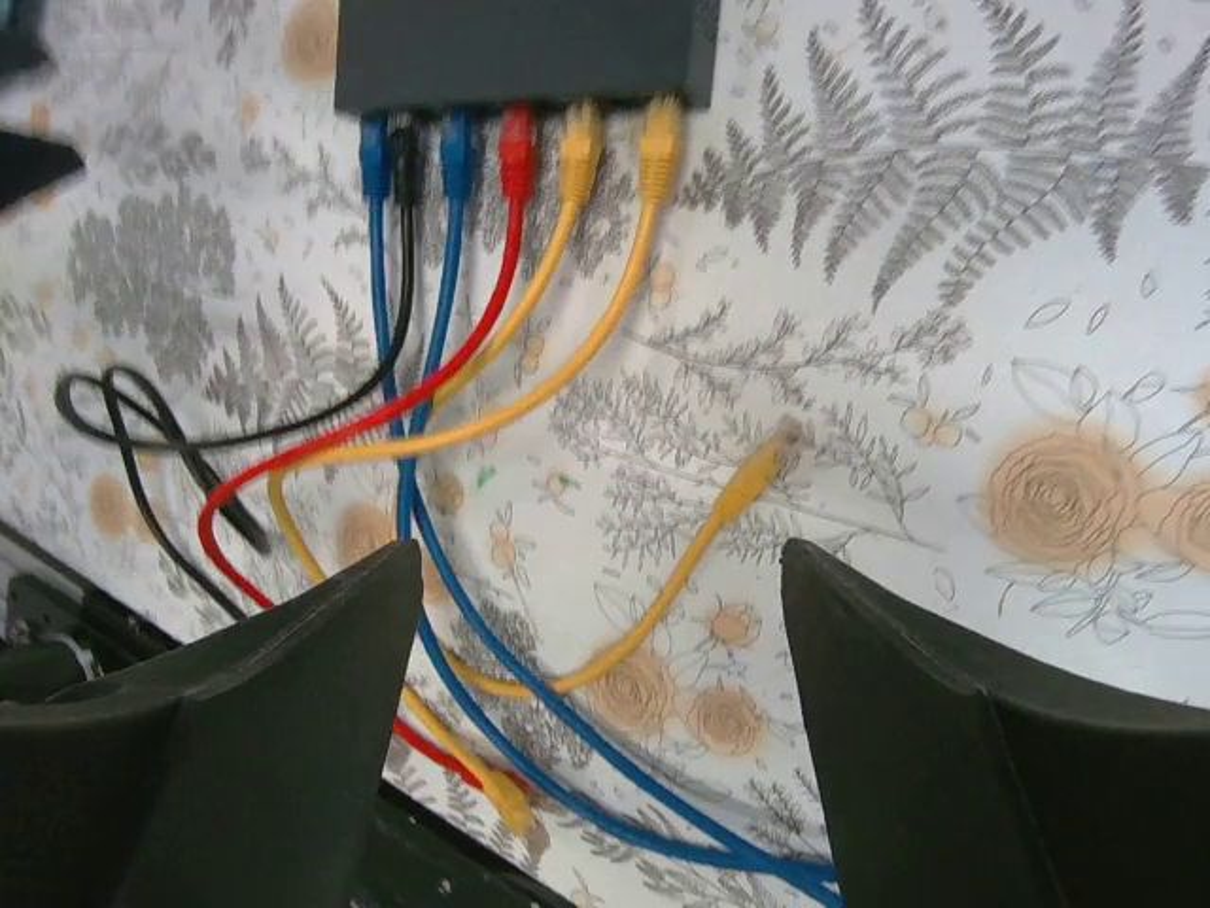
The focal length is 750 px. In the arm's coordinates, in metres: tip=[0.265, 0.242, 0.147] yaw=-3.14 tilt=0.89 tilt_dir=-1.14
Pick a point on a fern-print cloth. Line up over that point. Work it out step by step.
Fern-print cloth: at (934, 246)
Spot straight below the gripper: (773, 486)
Error right in the picture ≈ 0.051 m
Error up in the picture ≈ 0.080 m
Picture right, in the arm's axes = (cos(yaw), sin(yaw)) = (cos(-3.14), sin(-3.14)) = (-1.000, -0.002)
Picture up, in the arm's axes = (-sin(yaw), cos(yaw)) = (0.002, -1.000)
Move = error right * picture right + error up * picture up = 0.051 * (-1.000, -0.002) + 0.080 * (0.002, -1.000) = (-0.051, -0.080) m
Goal = tip + move = (0.265, 0.242) + (-0.051, -0.080) = (0.214, 0.162) m
Distance to move = sqrt((-0.051)^2 + (-0.080)^2) = 0.095 m
Already lined up (within 0.02 m)? 0.095 >= 0.02, so no
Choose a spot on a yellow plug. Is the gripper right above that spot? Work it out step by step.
Yellow plug: at (766, 462)
Spot straight below the gripper: (773, 486)
Error right in the picture ≈ -0.002 m
Error up in the picture ≈ 0.009 m
Picture right, in the arm's axes = (cos(yaw), sin(yaw)) = (cos(-3.14), sin(-3.14)) = (-1.000, -0.002)
Picture up, in the arm's axes = (-sin(yaw), cos(yaw)) = (0.002, -1.000)
Move = error right * picture right + error up * picture up = -0.002 * (-1.000, -0.002) + 0.009 * (0.002, -1.000) = (0.002, -0.009) m
Goal = tip + move = (0.265, 0.242) + (0.002, -0.009) = (0.267, 0.233) m
Distance to move = sqrt(0.002^2 + (-0.009)^2) = 0.009 m
Lined up (within 0.02 m)? 0.009 < 0.02, so yes
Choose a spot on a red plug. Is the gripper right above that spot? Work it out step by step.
Red plug: at (518, 137)
Spot straight below the gripper: (773, 486)
Error right in the picture ≈ -0.094 m
Error up in the picture ≈ 0.130 m
Picture right, in the arm's axes = (cos(yaw), sin(yaw)) = (cos(-3.14), sin(-3.14)) = (-1.000, -0.002)
Picture up, in the arm's axes = (-sin(yaw), cos(yaw)) = (0.002, -1.000)
Move = error right * picture right + error up * picture up = -0.094 * (-1.000, -0.002) + 0.130 * (0.002, -1.000) = (0.094, -0.130) m
Goal = tip + move = (0.265, 0.242) + (0.094, -0.130) = (0.359, 0.112) m
Distance to move = sqrt(0.094^2 + (-0.130)^2) = 0.160 m
Lined up (within 0.02 m)? 0.160 >= 0.02, so no
